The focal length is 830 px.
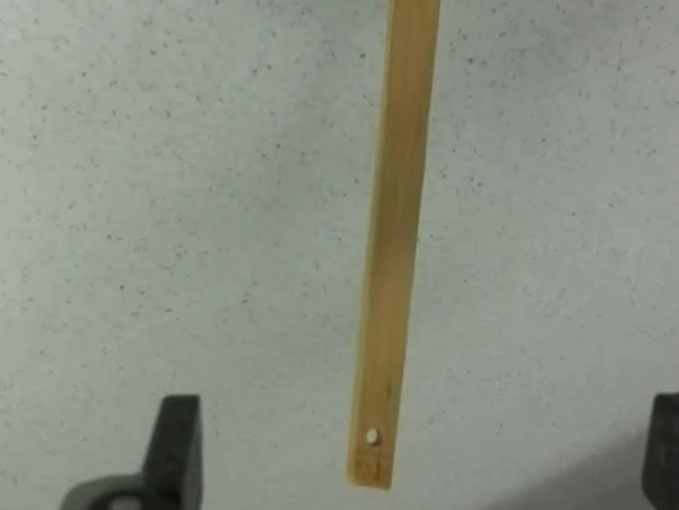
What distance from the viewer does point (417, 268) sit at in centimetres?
46.1

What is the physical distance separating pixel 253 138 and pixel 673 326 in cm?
29.6

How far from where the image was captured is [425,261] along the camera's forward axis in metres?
0.46

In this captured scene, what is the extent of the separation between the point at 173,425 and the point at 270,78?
267 mm

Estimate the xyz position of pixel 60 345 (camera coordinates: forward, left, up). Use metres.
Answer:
(0.433, 0.150, -0.049)

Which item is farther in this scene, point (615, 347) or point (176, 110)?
point (615, 347)

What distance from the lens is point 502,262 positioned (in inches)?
18.57

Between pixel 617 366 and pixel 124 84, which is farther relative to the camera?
pixel 617 366

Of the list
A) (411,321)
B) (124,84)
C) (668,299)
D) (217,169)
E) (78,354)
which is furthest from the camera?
(668,299)

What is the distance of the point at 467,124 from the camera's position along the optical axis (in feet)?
1.38

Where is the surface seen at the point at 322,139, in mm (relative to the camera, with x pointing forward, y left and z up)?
(405, 9, 55)

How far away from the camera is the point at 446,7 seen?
383mm

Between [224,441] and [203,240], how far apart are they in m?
0.15

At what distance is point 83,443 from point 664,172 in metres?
0.36

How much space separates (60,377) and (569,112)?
0.986 feet

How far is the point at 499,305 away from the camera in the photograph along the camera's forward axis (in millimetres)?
489

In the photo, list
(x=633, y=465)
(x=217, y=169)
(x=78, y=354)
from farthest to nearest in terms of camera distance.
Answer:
(x=633, y=465) > (x=78, y=354) > (x=217, y=169)

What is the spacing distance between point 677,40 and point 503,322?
17.3cm

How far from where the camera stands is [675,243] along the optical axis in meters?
0.49

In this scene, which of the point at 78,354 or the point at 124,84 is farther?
the point at 78,354

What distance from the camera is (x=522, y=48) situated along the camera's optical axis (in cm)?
40.4

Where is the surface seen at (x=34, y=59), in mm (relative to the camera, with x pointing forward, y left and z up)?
(352, 131, 84)

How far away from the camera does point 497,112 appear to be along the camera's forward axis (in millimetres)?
419
